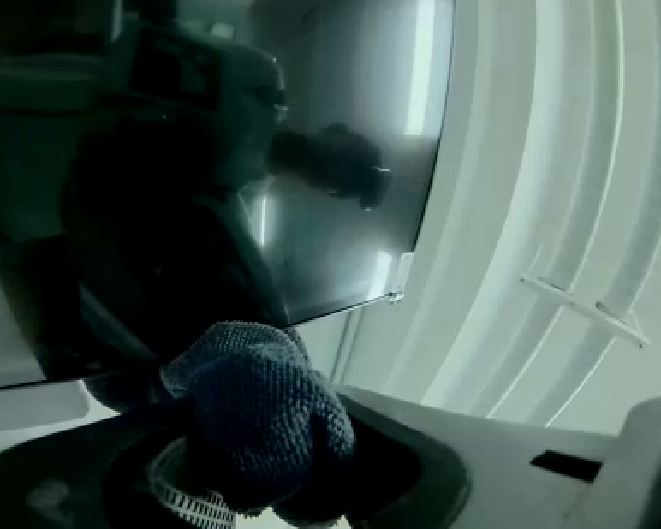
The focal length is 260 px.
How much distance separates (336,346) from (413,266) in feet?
1.43

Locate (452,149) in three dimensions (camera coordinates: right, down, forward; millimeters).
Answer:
(324, -290, 627)

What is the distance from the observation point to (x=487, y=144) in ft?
2.32

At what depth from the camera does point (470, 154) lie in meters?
0.63

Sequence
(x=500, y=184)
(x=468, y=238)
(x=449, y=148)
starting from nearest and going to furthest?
(x=449, y=148) < (x=500, y=184) < (x=468, y=238)

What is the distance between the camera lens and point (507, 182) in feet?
2.33

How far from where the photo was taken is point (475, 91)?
0.55 metres

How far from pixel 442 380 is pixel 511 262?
53.4 cm

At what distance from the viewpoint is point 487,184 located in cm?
74.3

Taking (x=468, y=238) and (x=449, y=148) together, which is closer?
(x=449, y=148)

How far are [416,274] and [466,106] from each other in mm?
471

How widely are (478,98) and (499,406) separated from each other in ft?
3.19

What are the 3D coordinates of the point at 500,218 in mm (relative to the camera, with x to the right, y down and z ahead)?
(528, -137, 749)

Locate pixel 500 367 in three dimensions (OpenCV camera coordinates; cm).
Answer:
(60.2, 35.0, 82.3)

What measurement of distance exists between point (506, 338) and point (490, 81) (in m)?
0.78

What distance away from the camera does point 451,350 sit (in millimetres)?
939

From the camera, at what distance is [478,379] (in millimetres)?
897

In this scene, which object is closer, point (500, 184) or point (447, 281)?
point (500, 184)

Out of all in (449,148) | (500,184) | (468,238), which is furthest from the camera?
(468,238)

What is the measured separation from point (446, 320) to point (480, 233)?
1.086 ft

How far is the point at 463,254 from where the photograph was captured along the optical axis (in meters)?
0.84

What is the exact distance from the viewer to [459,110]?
0.59 meters
